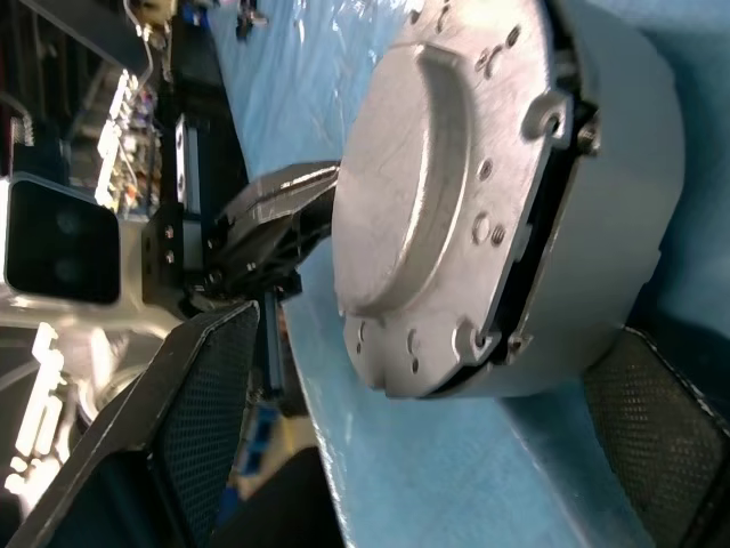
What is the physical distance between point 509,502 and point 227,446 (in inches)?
3.32

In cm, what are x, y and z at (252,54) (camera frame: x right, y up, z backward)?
(-12.0, 24.7, -49.1)

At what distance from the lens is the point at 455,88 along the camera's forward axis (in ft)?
0.271

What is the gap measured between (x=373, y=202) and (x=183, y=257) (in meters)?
0.090

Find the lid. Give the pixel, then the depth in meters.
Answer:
[434, 170], 0.081 meters

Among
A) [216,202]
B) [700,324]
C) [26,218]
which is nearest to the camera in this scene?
[700,324]

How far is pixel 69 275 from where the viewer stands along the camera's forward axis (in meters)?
0.146

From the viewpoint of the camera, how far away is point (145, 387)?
66 mm

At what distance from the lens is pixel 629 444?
0.244 feet

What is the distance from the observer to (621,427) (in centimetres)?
7.6

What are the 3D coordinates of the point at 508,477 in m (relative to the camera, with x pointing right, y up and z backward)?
(0.041, -0.056, -0.124)

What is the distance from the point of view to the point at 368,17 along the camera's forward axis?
0.213m

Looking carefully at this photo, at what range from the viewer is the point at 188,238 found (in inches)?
6.34

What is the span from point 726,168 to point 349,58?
0.620ft

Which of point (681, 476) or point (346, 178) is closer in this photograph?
point (681, 476)

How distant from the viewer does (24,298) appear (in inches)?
5.36

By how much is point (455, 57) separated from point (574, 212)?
4.1cm

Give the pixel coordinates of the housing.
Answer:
(616,194)

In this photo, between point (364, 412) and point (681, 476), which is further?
point (364, 412)
